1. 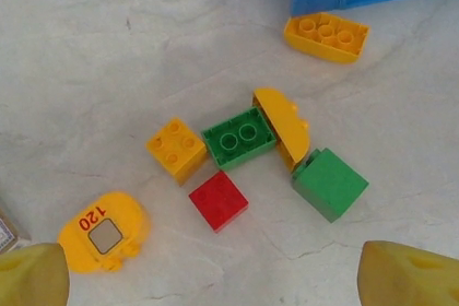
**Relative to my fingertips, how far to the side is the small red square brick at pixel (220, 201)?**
About 0.8 cm right, I think.

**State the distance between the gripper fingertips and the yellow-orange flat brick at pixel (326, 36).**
I estimate 28.9 cm.

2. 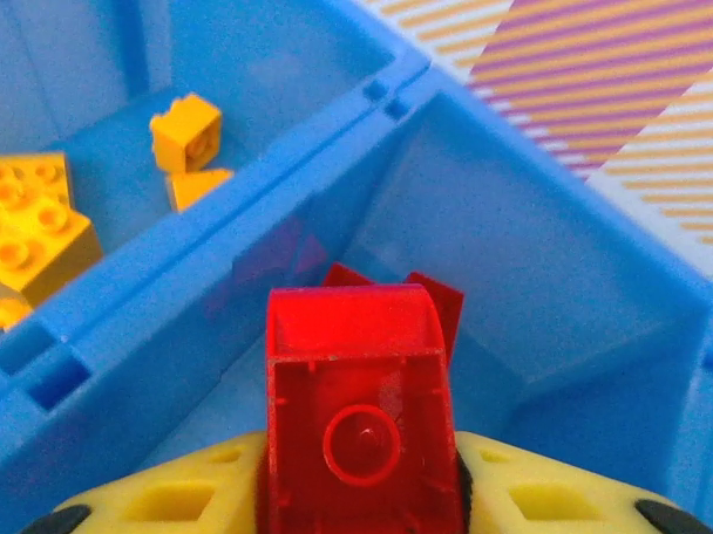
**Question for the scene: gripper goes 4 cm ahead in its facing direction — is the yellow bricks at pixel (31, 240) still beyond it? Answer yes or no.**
Yes

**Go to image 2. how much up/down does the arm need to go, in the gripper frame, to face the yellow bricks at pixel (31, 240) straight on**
Estimate: 2.0 cm up.

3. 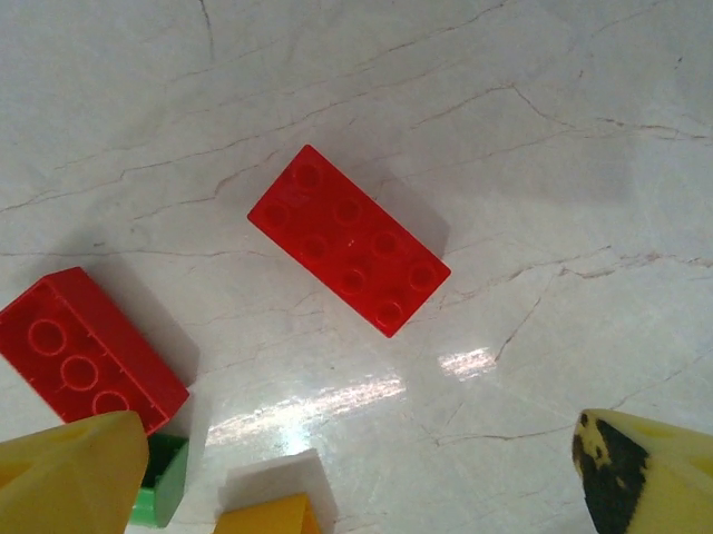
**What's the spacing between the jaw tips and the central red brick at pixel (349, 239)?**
6.7 cm, roughly.

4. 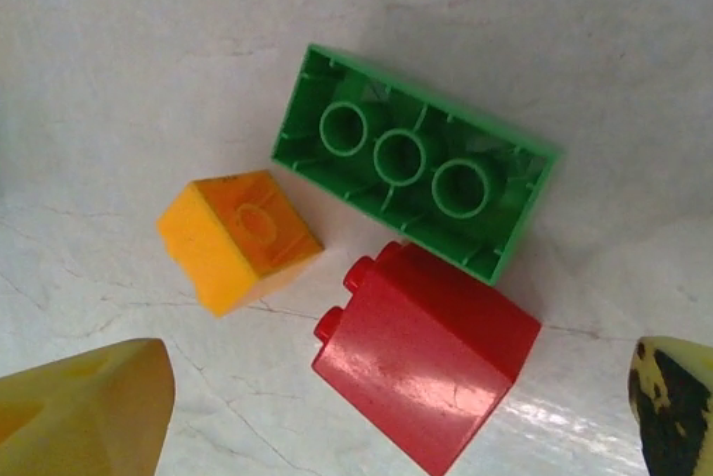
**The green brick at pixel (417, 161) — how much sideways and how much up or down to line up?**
0.5 cm right and 1.1 cm up should do it.

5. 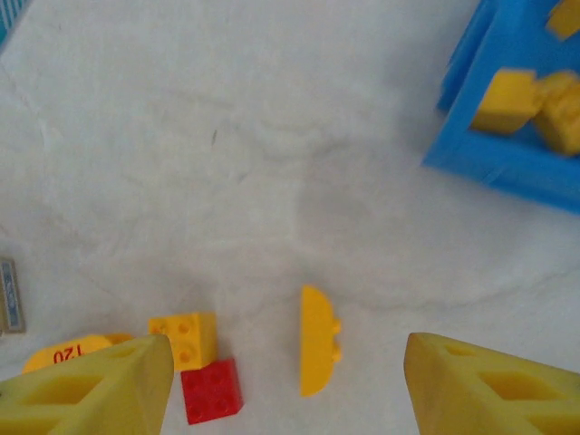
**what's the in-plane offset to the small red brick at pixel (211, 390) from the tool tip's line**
Move 4.6 cm left and 11.7 cm down.

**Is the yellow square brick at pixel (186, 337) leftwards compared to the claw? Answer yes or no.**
Yes

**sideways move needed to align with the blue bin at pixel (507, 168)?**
That's 13.1 cm right.

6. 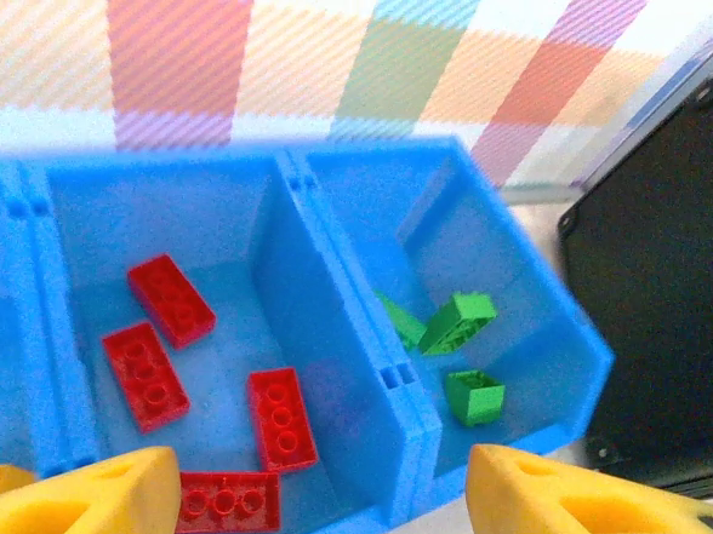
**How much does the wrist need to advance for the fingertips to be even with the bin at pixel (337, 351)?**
I'd say 16.6 cm.

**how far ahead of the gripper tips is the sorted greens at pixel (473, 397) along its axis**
Around 21.2 cm forward.

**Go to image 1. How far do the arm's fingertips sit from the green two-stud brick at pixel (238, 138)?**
Estimated at 23.7 cm.

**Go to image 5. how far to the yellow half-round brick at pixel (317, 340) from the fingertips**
approx 12.2 cm

